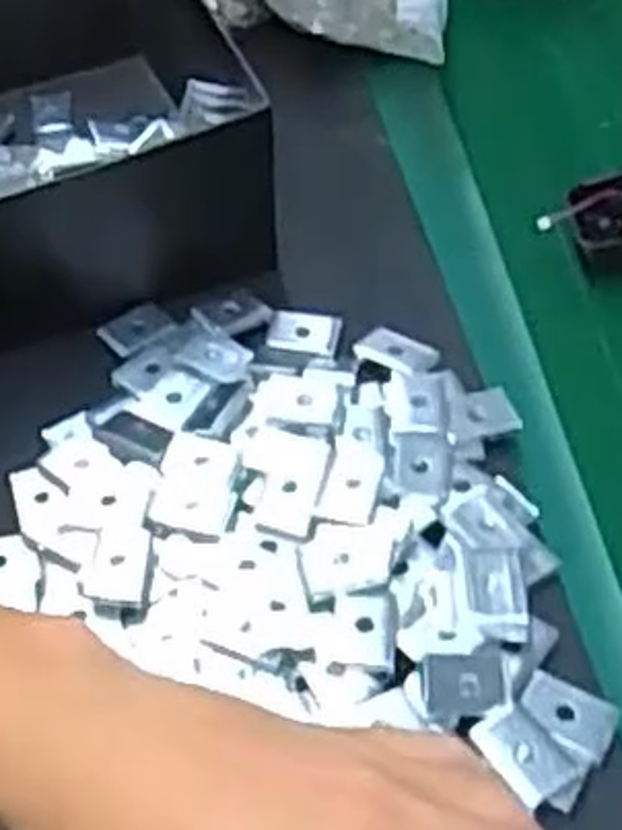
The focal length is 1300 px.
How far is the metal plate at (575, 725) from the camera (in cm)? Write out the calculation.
Endpoints: (522, 690), (613, 743)
Real span: about 3.2 cm
Span in the image = sqrt((613 - 522)^2 + (743 - 690)^2) = 105 px
Depth = focal length * real span / span in the image = 1300 * 3.2 / 105 = 39.6 cm
